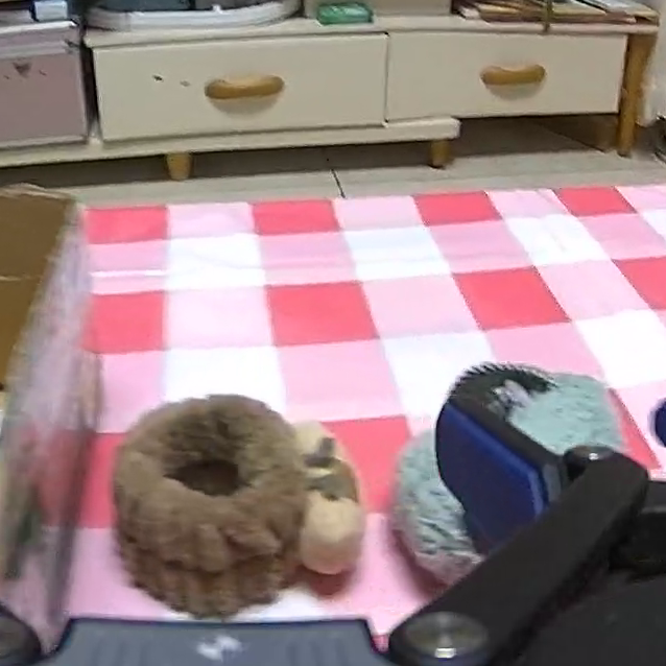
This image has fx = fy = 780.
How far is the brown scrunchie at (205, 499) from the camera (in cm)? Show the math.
Real span ≈ 6.1 cm
Opposite edges: (114, 507), (307, 507)
Apparent span = 307 − 114 = 193 px
Depth = focal length × real span ÷ apparent span = 780 × 6.1 ÷ 193 = 24.7 cm
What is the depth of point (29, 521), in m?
0.19
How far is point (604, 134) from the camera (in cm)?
151.5
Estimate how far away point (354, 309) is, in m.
0.39
